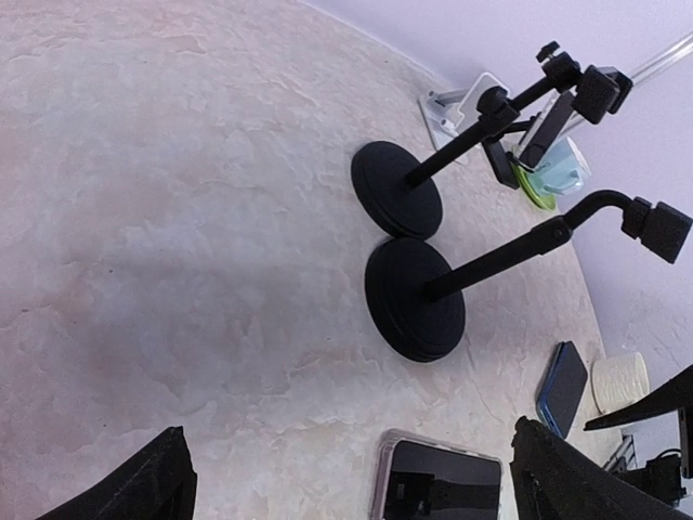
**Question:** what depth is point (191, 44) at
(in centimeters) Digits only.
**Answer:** 29.4

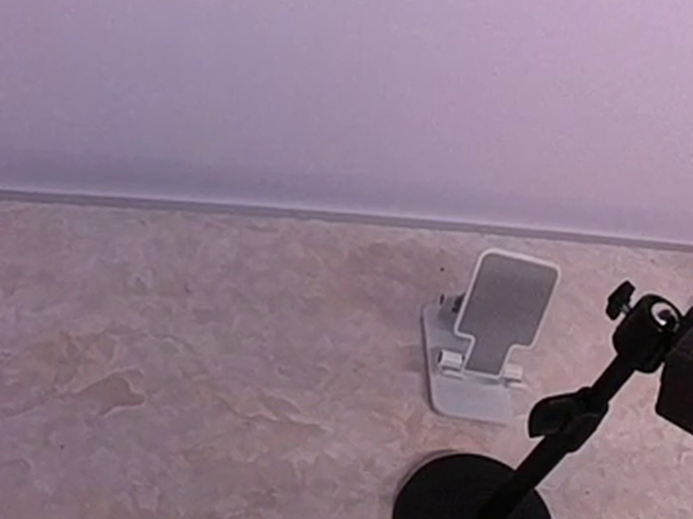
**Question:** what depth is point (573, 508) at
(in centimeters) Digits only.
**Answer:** 46.6

